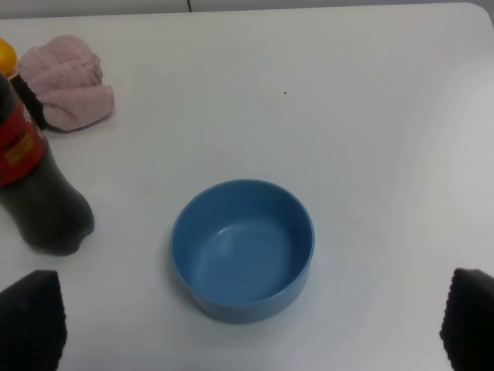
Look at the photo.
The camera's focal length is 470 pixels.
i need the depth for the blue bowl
In camera coordinates, the blue bowl has a depth of 41.0 cm.
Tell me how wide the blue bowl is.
The true width of the blue bowl is 11.4 cm.
